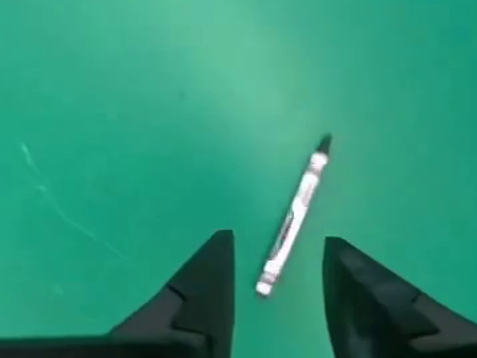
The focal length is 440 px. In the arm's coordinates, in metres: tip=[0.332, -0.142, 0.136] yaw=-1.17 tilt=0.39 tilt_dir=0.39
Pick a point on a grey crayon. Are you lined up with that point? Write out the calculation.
Grey crayon: at (294, 219)
Spot straight below the gripper: (260, 226)
Offset right in the picture ≈ 0.016 m
Offset up in the picture ≈ 0.003 m
Picture right, in the arm's axes = (cos(yaw), sin(yaw)) = (cos(-1.17), sin(-1.17)) = (0.390, -0.921)
Picture up, in the arm's axes = (-sin(yaw), cos(yaw)) = (0.921, 0.390)
Move = offset right × picture right + offset up × picture up = 0.016 × (0.390, -0.921) + 0.003 × (0.921, 0.390) = (0.009, -0.014) m
New position = tip + move = (0.332, -0.142) + (0.009, -0.014) = (0.341, -0.156) m
Distance to move = √(0.009² + (-0.014)²) = 0.017 m
Lined up (within 0.02 m)? 0.017 < 0.02, so yes
